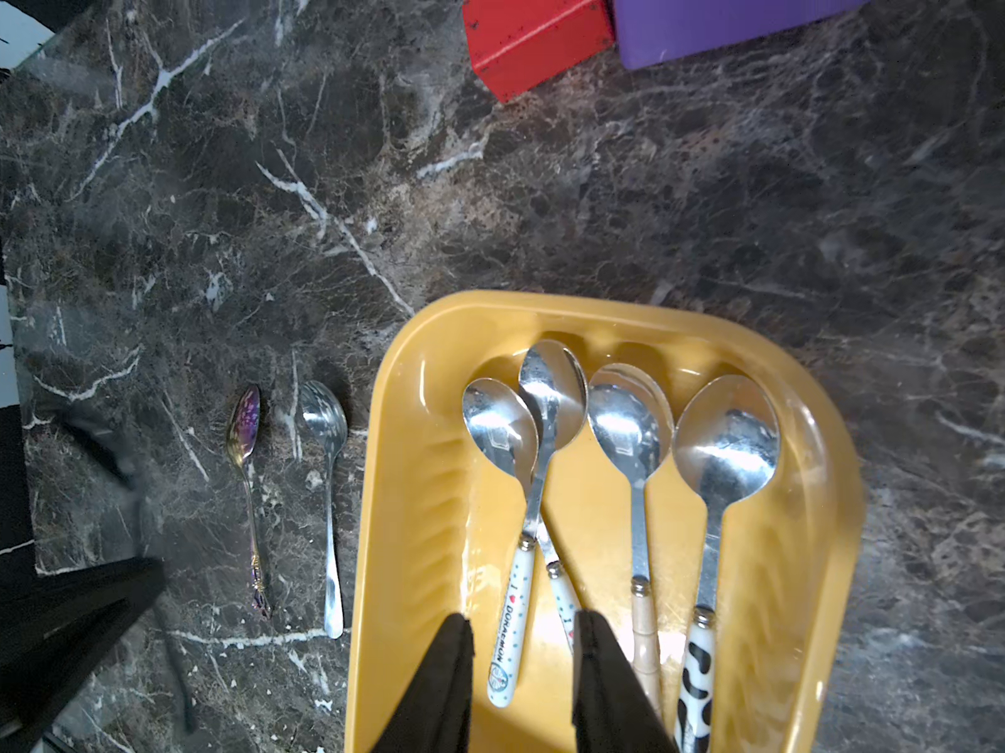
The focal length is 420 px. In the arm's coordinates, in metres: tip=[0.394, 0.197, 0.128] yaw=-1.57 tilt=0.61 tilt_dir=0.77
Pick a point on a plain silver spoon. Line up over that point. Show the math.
Plain silver spoon: pixel (727, 435)
Going straight down, the gripper lands at: (626, 495)
Gap right in the picture ≈ 0.041 m
Gap up in the picture ≈ 0.031 m
Picture right, in the arm's axes = (cos(yaw), sin(yaw)) = (cos(-1.57), sin(-1.57)) = (0.001, -1.000)
Picture up, in the arm's axes = (-sin(yaw), cos(yaw)) = (1.000, 0.001)
Move = gap right × picture right + gap up × picture up = 0.041 × (0.001, -1.000) + 0.031 × (1.000, 0.001) = (0.031, -0.041) m
Target = tip + move = (0.394, 0.197) + (0.031, -0.041) = (0.425, 0.156) m
Length of the move = √(0.031² + (-0.041)²) = 0.051 m
Lined up before moving (within 0.02 m)? 0.051 ≥ 0.02, so no
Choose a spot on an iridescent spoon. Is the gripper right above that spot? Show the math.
Iridescent spoon: pixel (245, 419)
Going straight down, the gripper lands at: (626, 495)
Gap right in the picture ≈ -0.264 m
Gap up in the picture ≈ 0.020 m
Picture right, in the arm's axes = (cos(yaw), sin(yaw)) = (cos(-1.57), sin(-1.57)) = (0.001, -1.000)
Picture up, in the arm's axes = (-sin(yaw), cos(yaw)) = (1.000, 0.001)
Move = gap right × picture right + gap up × picture up = -0.264 × (0.001, -1.000) + 0.020 × (1.000, 0.001) = (0.020, 0.264) m
Target = tip + move = (0.394, 0.197) + (0.020, 0.264) = (0.414, 0.461) m
Length of the move = √(0.020² + 0.264²) = 0.265 m
Lined up (within 0.02 m)? 0.265 ≥ 0.02, so no
